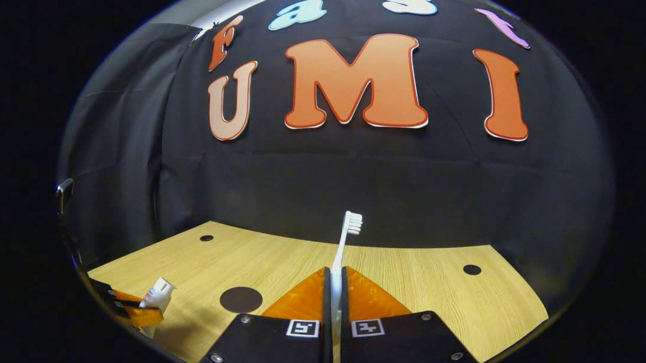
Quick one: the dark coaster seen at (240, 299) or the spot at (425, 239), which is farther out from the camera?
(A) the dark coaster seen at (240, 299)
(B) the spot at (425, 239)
B
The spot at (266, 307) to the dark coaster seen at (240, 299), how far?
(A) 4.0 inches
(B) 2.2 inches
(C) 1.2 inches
B
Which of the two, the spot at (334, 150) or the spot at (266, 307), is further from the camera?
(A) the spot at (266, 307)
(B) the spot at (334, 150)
B
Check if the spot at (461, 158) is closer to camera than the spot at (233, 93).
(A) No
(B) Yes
B
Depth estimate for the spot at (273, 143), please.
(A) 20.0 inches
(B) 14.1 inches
A
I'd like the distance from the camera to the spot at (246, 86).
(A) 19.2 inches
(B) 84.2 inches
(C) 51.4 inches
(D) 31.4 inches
A
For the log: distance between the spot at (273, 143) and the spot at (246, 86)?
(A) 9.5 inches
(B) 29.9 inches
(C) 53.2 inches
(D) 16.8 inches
A
